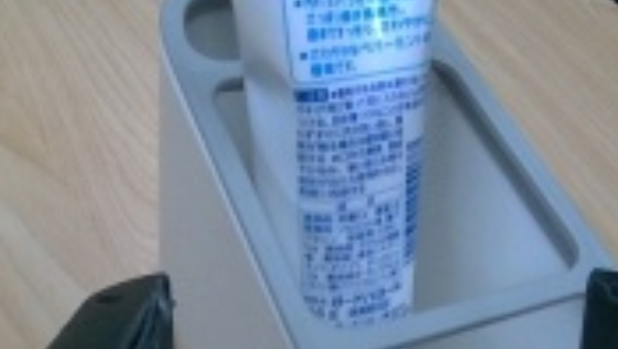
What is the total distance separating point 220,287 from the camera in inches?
7.38

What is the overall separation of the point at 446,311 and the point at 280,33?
0.066 m

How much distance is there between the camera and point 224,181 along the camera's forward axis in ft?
0.551

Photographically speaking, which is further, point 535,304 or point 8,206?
point 8,206

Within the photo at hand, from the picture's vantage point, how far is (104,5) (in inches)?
14.99

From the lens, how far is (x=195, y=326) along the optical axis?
225 mm

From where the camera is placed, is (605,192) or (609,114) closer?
(605,192)

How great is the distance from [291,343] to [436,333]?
0.097ft

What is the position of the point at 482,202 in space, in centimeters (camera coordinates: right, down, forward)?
(4.7, 0.8, 21.1)

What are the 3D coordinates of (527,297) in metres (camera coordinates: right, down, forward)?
(0.047, 0.027, 0.162)

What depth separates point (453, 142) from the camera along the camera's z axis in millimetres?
218

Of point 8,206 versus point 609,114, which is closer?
point 8,206

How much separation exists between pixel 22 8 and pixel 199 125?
0.755 feet

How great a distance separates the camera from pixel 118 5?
38.3 cm

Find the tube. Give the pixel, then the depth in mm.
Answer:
(344, 79), 162 mm

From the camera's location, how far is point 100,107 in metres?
0.334

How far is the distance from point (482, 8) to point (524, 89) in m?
0.066

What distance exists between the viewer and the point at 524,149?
0.197m
